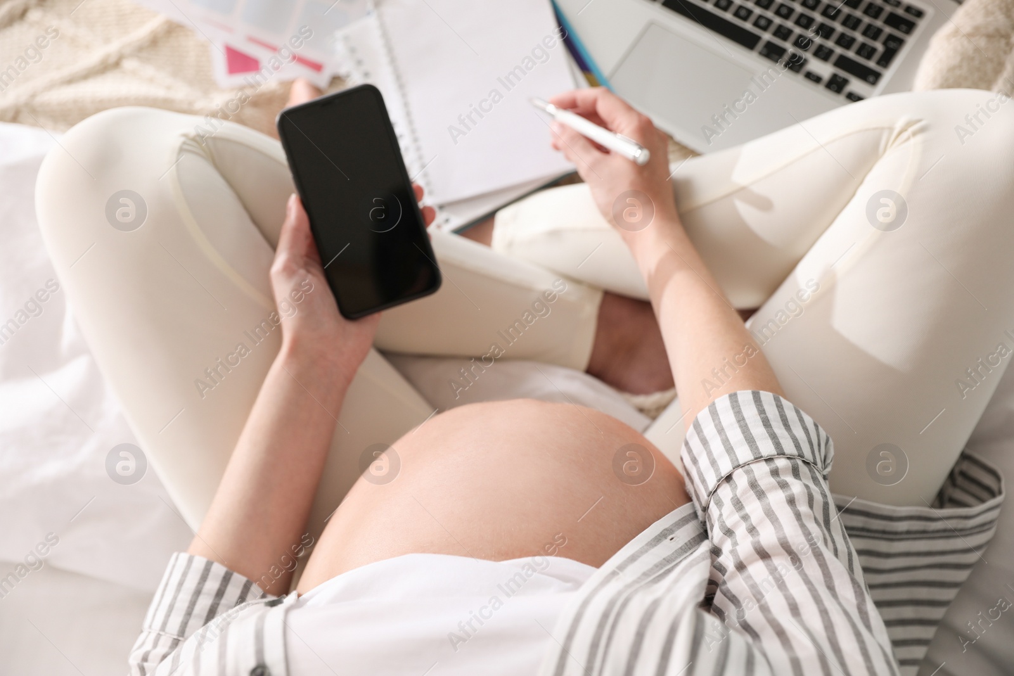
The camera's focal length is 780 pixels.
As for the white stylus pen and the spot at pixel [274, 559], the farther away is the white stylus pen.
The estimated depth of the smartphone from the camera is 54 centimeters.
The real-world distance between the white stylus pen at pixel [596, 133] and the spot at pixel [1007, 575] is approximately 41 centimeters.
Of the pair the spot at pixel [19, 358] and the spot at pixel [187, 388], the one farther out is the spot at pixel [19, 358].
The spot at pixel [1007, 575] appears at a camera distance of 52 centimeters.
